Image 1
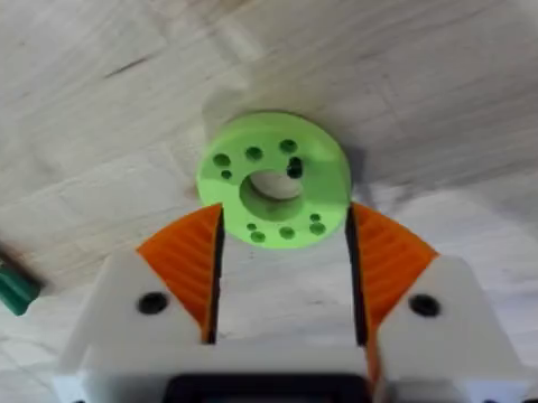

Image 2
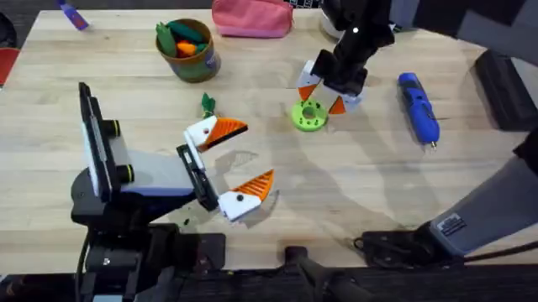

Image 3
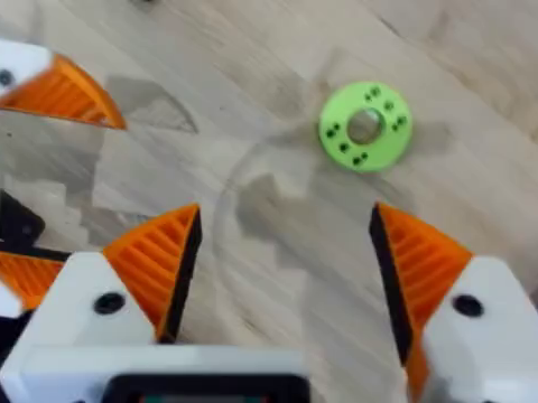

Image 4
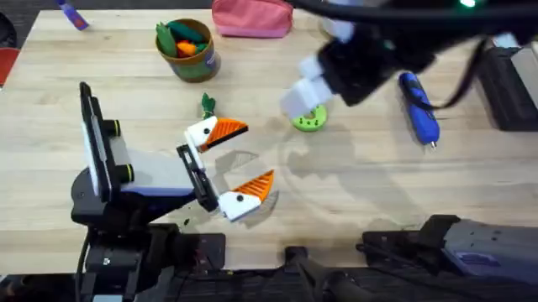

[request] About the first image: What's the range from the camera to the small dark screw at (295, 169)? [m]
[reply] 0.209m.
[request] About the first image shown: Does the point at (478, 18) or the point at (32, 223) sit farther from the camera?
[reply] I think the point at (32, 223).
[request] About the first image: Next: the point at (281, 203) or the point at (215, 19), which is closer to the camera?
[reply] The point at (215, 19).
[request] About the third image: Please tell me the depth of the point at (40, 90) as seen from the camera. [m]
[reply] 0.253m or so.
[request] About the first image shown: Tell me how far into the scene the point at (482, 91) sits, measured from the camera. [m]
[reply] Looks like 0.196m.
